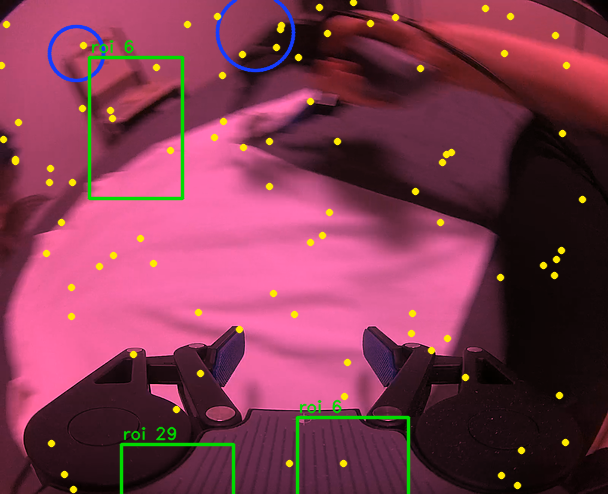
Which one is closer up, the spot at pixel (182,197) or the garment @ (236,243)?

the garment @ (236,243)

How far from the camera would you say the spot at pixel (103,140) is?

134.3 cm

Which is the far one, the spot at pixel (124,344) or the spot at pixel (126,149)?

the spot at pixel (126,149)

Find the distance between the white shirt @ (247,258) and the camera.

24.0 cm

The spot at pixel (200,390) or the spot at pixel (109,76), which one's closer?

the spot at pixel (200,390)

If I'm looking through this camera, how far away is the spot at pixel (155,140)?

46.7 cm

